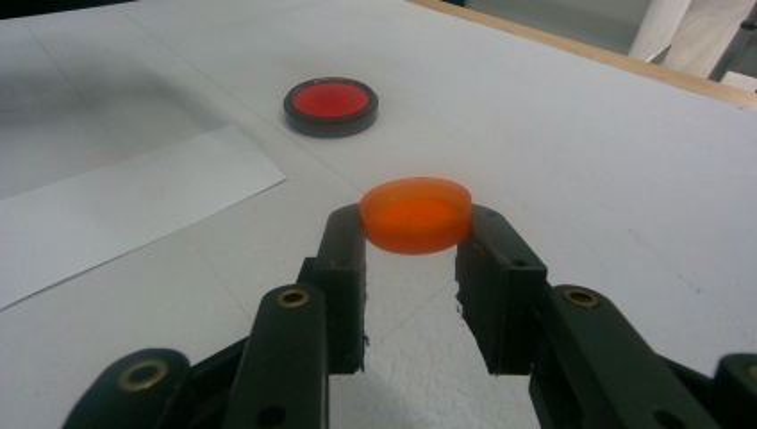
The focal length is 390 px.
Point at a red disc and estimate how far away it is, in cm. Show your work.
Pixel: (331, 106)
Endpoints: (284, 107), (375, 107)
Apparent span = 375 − 284 = 91 px
Real span ≈ 6.5 cm
Depth = focal length × real span ÷ apparent span = 390 × 6.5 ÷ 91 = 27.9 cm
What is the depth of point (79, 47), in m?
0.37
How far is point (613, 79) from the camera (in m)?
0.34
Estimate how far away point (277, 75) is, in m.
0.34
